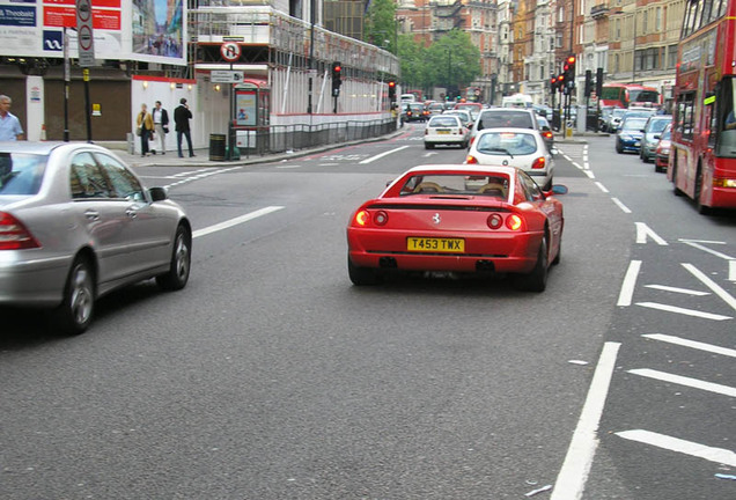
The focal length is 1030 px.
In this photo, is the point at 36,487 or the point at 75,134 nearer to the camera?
the point at 36,487

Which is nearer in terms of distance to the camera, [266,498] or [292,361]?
[266,498]

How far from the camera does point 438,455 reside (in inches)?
197

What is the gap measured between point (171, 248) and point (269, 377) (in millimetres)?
3720

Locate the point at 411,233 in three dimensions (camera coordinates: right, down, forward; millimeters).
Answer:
(410, -159, 9742)

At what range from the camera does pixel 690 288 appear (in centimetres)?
1054

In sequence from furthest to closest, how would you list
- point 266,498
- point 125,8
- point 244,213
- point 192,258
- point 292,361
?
point 125,8, point 244,213, point 192,258, point 292,361, point 266,498

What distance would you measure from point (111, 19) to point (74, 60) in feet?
7.45

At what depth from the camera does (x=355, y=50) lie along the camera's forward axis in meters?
68.6

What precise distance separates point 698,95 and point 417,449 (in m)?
16.4

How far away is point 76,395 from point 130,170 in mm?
3698

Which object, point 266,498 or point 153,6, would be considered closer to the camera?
point 266,498

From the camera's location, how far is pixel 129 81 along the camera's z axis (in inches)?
1485

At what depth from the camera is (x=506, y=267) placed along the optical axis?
961 cm

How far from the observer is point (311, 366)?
689 centimetres

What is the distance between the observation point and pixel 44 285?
24.1 ft

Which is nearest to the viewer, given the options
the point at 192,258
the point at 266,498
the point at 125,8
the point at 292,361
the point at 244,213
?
the point at 266,498

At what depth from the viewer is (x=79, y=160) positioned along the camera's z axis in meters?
8.41

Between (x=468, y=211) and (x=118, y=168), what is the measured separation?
127 inches

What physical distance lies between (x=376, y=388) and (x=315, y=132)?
42002 mm

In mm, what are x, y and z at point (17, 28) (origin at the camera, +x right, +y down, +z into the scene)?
(-12511, -7920, 36844)

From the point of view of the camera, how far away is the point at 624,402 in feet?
19.9

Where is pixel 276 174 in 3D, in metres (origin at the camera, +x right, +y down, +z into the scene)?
(-2.57, -2.12, 28.83)
